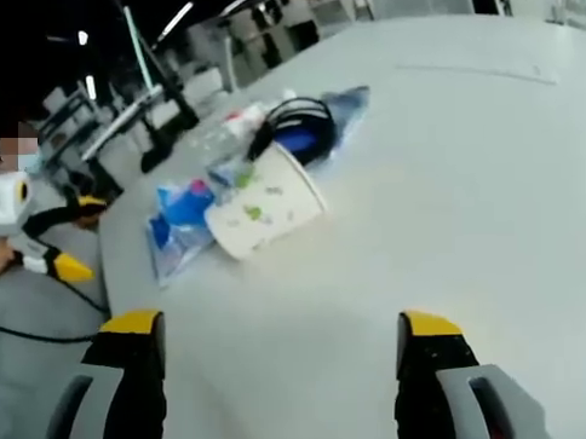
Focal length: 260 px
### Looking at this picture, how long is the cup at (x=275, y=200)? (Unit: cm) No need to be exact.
That's around 8 cm.

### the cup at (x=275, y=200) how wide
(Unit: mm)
Around 51 mm, I'd say.

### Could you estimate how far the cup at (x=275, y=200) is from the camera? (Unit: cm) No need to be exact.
18 cm from the camera.

